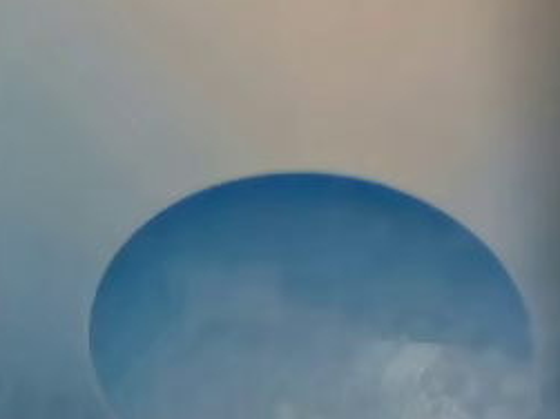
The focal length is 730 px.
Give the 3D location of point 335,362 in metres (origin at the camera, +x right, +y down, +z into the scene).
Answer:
(0.006, 0.015, 0.072)

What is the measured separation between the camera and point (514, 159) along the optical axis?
63mm

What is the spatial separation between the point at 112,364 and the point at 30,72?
0.030 meters

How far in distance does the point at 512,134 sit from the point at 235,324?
0.103 feet

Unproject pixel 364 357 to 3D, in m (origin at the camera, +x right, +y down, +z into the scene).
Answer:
(0.009, 0.015, 0.072)

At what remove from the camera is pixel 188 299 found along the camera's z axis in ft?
0.232

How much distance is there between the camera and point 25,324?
0.072 m

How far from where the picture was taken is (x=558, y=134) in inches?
2.42

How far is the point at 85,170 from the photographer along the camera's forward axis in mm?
65

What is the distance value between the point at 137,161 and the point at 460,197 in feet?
0.094

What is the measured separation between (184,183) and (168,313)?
14 millimetres

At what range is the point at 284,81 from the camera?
0.061 metres

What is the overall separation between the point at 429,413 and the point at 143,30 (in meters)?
0.046

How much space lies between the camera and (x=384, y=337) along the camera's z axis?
71 mm

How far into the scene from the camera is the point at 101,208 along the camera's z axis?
6.7 centimetres

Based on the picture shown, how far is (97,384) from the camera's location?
0.074 metres

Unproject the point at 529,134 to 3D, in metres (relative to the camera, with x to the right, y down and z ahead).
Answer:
(0.021, -0.006, 0.062)

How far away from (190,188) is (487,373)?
34 millimetres
